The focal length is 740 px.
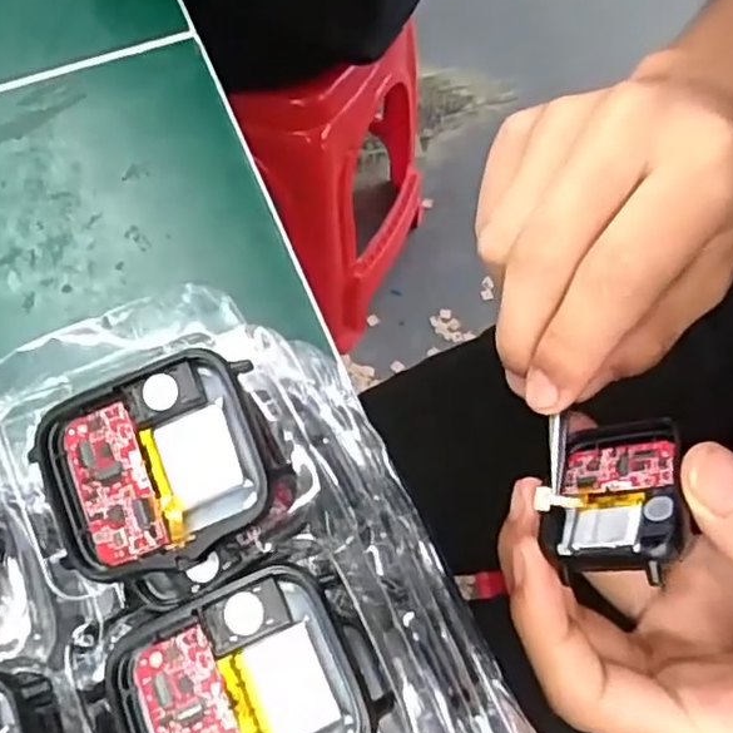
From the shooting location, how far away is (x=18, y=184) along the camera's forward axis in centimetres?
28.8

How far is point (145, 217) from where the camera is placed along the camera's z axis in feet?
0.935

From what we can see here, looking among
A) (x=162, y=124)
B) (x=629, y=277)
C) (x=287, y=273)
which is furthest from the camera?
(x=162, y=124)

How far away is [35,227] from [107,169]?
0.038 meters

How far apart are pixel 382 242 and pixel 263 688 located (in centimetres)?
88.8

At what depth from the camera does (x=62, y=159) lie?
294mm

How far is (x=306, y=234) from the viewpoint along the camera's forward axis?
896 mm

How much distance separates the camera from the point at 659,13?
1671 mm

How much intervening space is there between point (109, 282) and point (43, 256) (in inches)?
1.22

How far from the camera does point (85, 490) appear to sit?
0.478 ft

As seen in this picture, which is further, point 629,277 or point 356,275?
point 356,275

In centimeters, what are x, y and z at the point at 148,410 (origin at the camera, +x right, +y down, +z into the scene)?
(-4.5, 0.8, 14.6)

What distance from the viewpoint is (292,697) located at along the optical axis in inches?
5.43

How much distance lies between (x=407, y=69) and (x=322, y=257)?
24.8cm

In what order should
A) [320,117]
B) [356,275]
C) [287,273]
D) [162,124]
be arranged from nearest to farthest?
[287,273]
[162,124]
[320,117]
[356,275]

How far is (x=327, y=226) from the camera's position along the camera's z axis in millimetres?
900

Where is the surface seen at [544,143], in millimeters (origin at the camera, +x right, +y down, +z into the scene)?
(53, -69, 231)

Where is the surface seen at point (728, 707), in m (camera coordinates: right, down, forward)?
(0.090, 0.086, 0.207)

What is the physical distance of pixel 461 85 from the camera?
1.328 m

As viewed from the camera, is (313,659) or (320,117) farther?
(320,117)

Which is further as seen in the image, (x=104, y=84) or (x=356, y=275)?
(x=356, y=275)

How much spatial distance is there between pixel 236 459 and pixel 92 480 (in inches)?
1.17

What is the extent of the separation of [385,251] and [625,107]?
79.4cm
